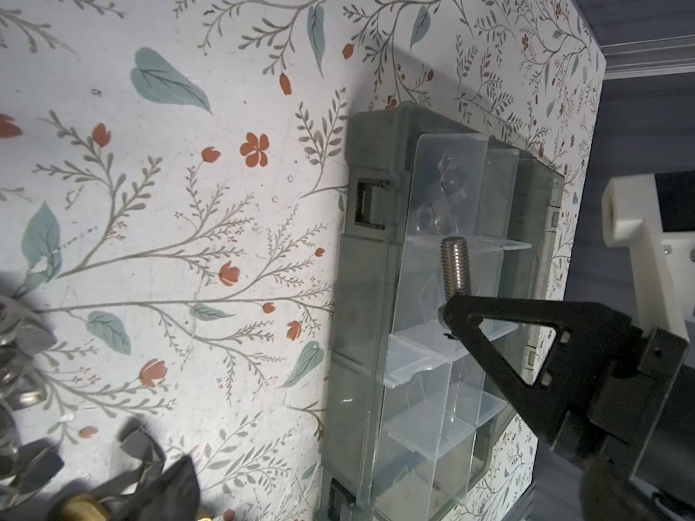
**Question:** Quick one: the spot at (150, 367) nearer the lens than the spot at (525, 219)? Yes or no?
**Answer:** yes

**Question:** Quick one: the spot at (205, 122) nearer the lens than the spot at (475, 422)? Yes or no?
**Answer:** yes

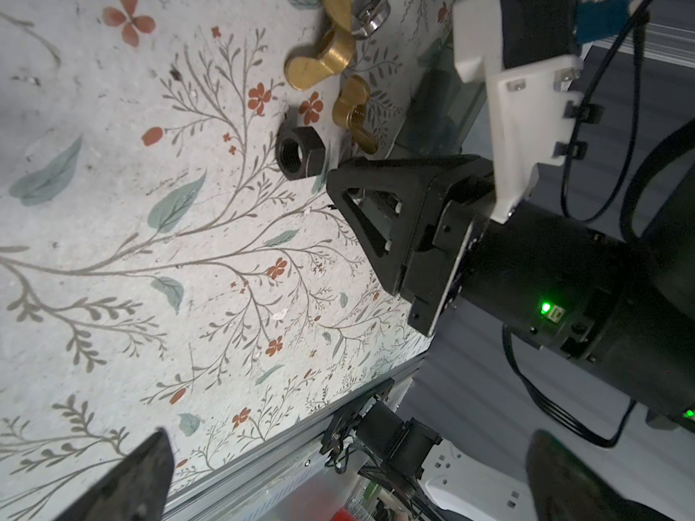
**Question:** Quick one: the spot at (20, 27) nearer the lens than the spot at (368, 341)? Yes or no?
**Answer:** yes

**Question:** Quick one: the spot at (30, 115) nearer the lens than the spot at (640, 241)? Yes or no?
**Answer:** yes

